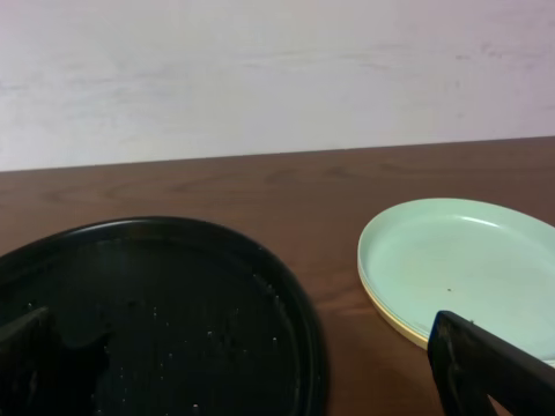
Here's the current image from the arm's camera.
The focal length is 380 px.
The gripper's remaining advance to be level with the plate at (459, 255) is 222 millimeters.
In this image, the plate at (459, 255) sits on the gripper's right.
